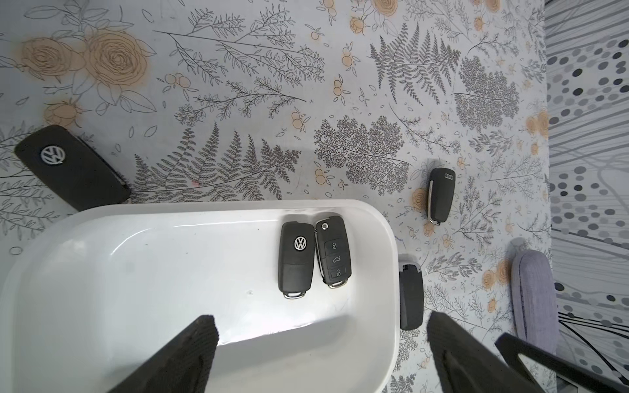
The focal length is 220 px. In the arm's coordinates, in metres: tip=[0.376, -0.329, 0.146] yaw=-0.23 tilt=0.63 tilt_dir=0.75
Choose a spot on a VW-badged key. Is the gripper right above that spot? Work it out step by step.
VW-badged key: pixel (297, 260)
Where the gripper would land: (267, 258)
Gap right in the picture ~ 0.025 m
Gap up in the picture ~ 0.000 m
Picture right, in the arm's axes = (cos(yaw), sin(yaw)) = (cos(-0.23), sin(-0.23)) = (0.974, -0.228)
Picture up, in the arm's axes = (-sin(yaw), cos(yaw)) = (0.228, 0.974)
Move = gap right * picture right + gap up * picture up = 0.025 * (0.974, -0.228) + 0.000 * (0.228, 0.974) = (0.024, -0.006) m
New position = tip + move = (0.376, -0.329) + (0.024, -0.006) = (0.400, -0.335) m
Length of the move = sqrt(0.024**2 + (-0.006)**2) = 0.025 m
Lined up (within 0.02 m)? 0.025 >= 0.02, so no
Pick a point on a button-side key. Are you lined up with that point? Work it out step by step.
Button-side key: pixel (333, 254)
Where the gripper would land: (267, 258)
Gap right in the picture ~ 0.062 m
Gap up in the picture ~ 0.002 m
Picture right, in the arm's axes = (cos(yaw), sin(yaw)) = (cos(-0.23), sin(-0.23)) = (0.974, -0.228)
Picture up, in the arm's axes = (-sin(yaw), cos(yaw)) = (0.228, 0.974)
Move = gap right * picture right + gap up * picture up = 0.062 * (0.974, -0.228) + 0.002 * (0.228, 0.974) = (0.061, -0.012) m
New position = tip + move = (0.376, -0.329) + (0.061, -0.012) = (0.437, -0.341) m
Length of the move = sqrt(0.061**2 + (-0.012)**2) = 0.062 m
Lined up (within 0.02 m)? 0.062 >= 0.02, so no
